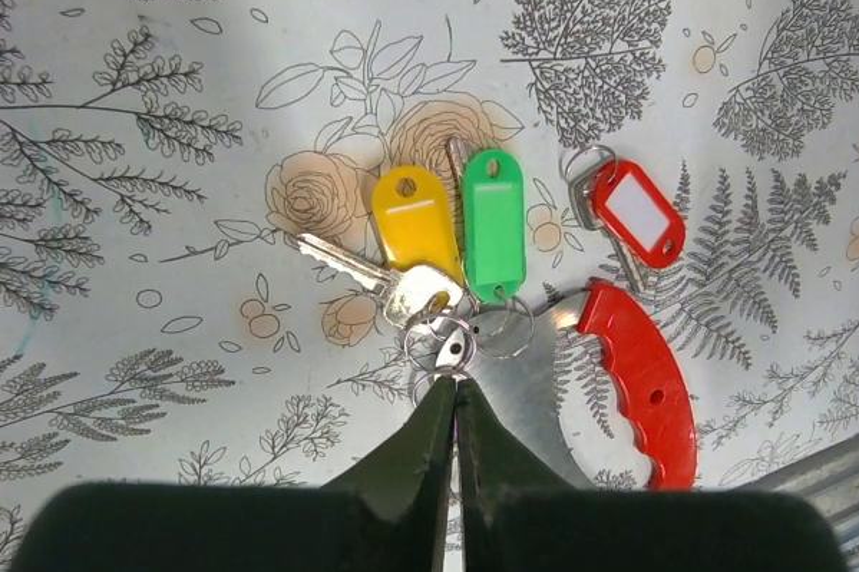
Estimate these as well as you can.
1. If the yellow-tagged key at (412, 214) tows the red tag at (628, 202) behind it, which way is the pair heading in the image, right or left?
Left
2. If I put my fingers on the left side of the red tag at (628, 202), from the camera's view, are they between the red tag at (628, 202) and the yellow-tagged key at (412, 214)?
Yes
